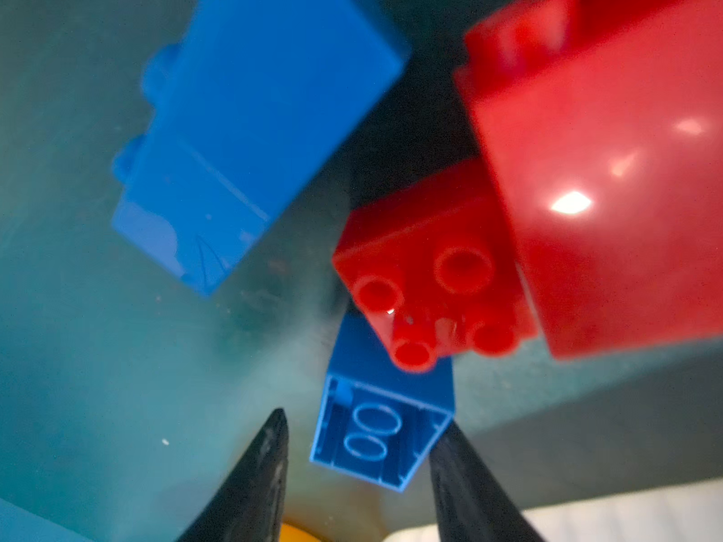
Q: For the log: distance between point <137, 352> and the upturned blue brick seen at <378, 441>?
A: 4.5 inches
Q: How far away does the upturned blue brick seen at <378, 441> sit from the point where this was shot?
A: 3.4 inches
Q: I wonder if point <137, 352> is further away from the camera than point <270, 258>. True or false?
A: True
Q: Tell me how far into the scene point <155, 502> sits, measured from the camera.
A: 10.7 inches
